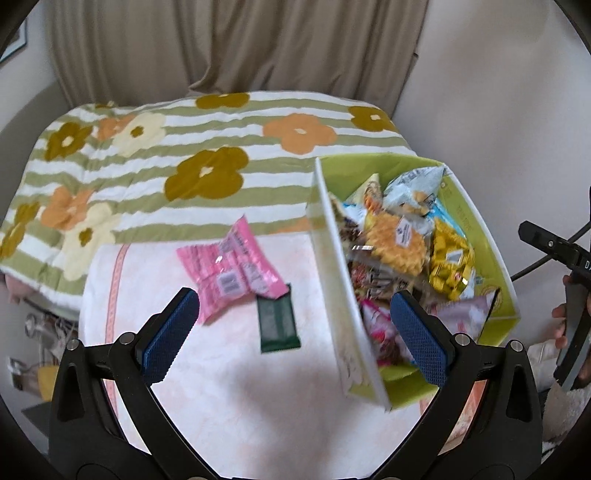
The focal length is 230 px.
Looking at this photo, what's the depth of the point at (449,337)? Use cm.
The point at (449,337) sits about 6.3 cm away.
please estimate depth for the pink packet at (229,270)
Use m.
0.258 m or so.
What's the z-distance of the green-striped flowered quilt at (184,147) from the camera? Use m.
Somewhere near 0.733 m.
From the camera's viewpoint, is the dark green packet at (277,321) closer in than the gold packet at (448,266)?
No
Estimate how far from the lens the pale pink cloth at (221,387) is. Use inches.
That's 8.8 in.
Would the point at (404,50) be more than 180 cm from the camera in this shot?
No
